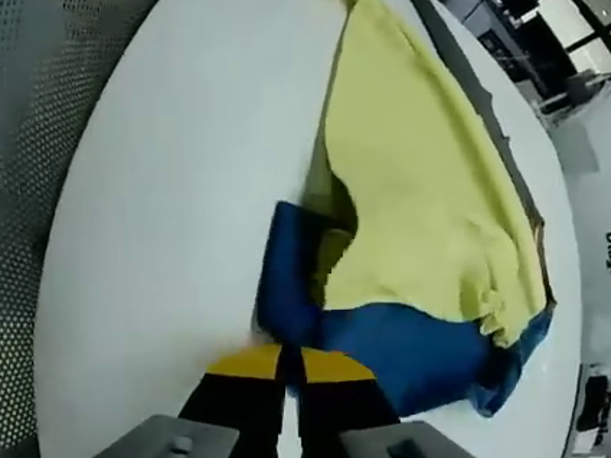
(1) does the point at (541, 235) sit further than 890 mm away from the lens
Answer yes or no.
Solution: No
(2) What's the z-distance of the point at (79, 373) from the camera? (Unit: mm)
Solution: 78 mm
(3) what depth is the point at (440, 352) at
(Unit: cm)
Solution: 17.9 cm
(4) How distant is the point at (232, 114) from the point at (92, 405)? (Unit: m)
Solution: 0.142 m
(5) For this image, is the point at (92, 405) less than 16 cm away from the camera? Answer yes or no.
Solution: Yes
